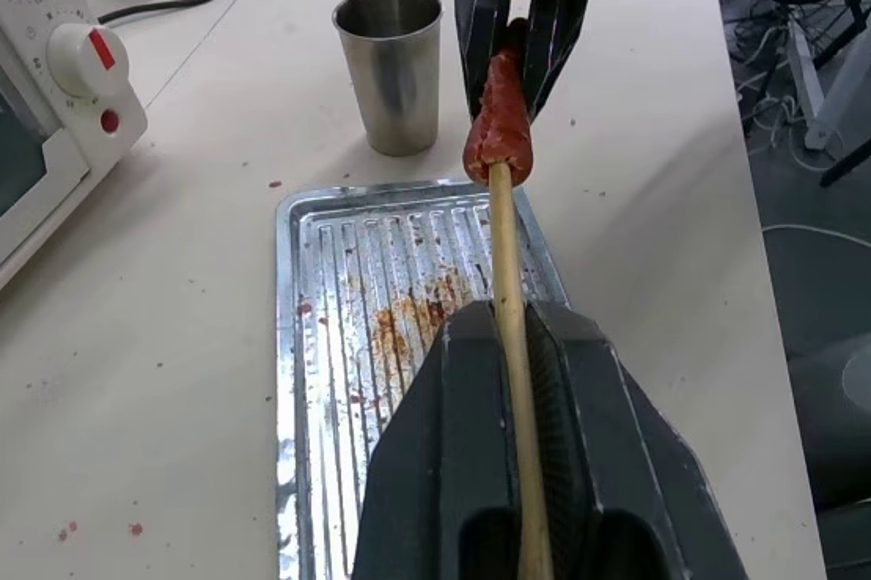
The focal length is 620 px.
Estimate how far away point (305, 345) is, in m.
0.286
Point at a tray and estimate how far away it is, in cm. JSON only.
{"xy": [334, 425], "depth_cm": 25.7}
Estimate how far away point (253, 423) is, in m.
0.263
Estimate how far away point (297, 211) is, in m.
0.344
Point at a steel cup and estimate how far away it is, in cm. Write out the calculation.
Location: (390, 69)
Edges: (349, 71), (439, 71)
Apparent size = 439 - 349 = 90 px
Physical size: about 5.1 cm
Distance = focal length * physical size / apparent size = 620 * 5.1 / 90 = 35.1 cm
